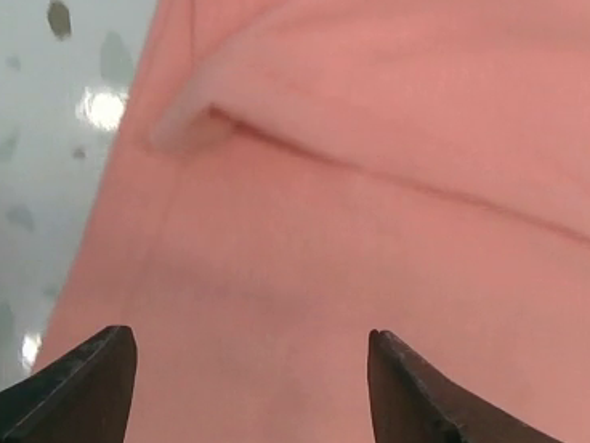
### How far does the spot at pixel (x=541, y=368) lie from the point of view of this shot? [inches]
I'd say 9.4 in.

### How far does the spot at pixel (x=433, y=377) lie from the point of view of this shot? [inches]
I'd say 4.3 in.

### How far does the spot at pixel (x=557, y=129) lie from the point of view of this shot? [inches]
I'd say 9.4 in.

